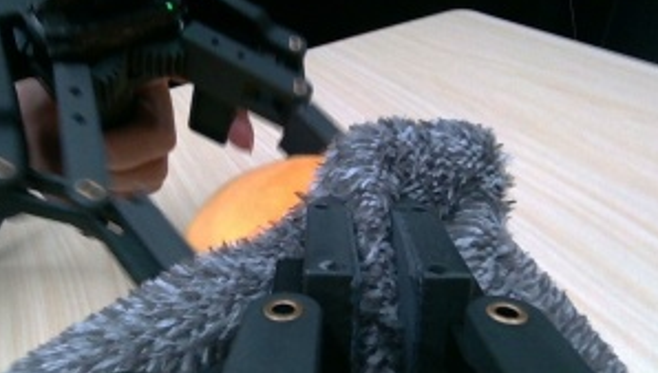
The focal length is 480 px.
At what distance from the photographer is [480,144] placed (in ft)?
0.32

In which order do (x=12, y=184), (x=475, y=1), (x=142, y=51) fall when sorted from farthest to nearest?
1. (x=475, y=1)
2. (x=142, y=51)
3. (x=12, y=184)

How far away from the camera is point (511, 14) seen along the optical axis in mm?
1448

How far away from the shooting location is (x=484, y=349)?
5.9cm

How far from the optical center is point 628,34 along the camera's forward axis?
143.2 centimetres

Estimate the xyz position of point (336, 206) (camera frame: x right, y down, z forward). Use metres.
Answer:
(0.001, 0.004, 0.088)

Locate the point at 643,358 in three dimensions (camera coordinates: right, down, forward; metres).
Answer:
(0.146, 0.080, 0.222)

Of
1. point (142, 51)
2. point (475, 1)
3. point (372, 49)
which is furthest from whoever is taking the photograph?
point (475, 1)

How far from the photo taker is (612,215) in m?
0.31

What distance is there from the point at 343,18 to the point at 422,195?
994mm

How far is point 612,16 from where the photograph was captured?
1421 millimetres

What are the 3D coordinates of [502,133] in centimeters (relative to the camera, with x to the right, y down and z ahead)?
(14.0, -4.3, 39.4)

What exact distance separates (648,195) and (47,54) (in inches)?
13.61

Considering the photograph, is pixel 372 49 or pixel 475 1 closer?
pixel 372 49

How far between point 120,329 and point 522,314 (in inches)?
2.46

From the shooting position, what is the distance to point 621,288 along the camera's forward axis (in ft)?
0.84

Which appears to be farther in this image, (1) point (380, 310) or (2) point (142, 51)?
(2) point (142, 51)

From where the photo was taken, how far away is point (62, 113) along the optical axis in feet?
0.44

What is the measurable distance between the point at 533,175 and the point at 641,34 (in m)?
1.39

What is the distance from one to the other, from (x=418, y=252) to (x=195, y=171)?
329 millimetres

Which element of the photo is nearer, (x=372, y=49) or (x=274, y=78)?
(x=274, y=78)

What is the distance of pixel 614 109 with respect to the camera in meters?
0.41

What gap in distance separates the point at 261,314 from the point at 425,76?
466mm
